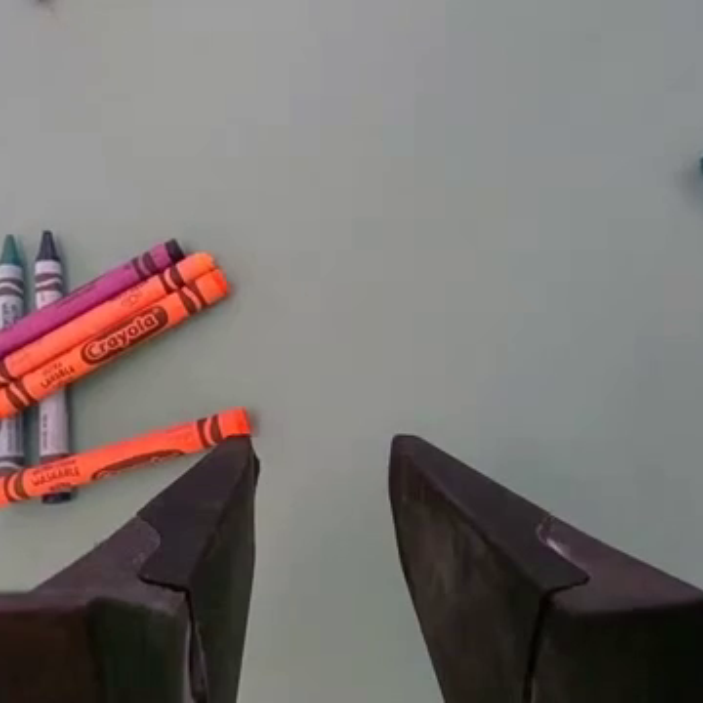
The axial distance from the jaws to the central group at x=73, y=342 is 3.4 inches.
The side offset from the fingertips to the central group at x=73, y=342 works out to 2.7 inches to the left.
